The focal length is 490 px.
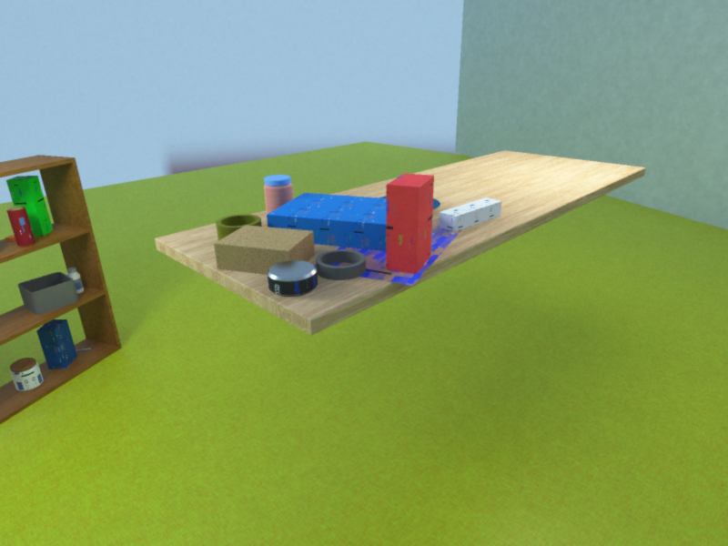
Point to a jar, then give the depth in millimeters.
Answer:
[278, 191], 1175 millimeters

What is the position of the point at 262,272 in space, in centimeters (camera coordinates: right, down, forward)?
(-18.9, -0.1, 92.0)

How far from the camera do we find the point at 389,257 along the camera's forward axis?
3.009 ft

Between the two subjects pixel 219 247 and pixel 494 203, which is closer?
pixel 219 247

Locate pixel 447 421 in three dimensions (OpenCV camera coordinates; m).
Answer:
(0.274, 0.490, 1.629)

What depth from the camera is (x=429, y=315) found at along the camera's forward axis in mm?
2304

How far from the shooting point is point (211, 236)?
1128 millimetres

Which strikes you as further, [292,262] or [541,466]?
[541,466]

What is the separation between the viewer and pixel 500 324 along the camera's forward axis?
2215 millimetres

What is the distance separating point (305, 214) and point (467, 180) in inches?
28.23

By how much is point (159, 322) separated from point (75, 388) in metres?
0.51

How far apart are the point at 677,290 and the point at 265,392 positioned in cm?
209.8

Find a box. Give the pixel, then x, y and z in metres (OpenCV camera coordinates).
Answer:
[409, 222], at (0.080, -0.090, 0.876)

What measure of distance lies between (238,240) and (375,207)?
0.33m

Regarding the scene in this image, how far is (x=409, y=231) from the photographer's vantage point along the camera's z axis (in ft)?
2.90

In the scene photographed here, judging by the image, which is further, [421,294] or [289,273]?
[421,294]

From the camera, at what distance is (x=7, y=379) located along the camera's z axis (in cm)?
189.1

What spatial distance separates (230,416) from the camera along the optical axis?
1671 mm

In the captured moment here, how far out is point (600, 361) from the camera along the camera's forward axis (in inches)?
76.11
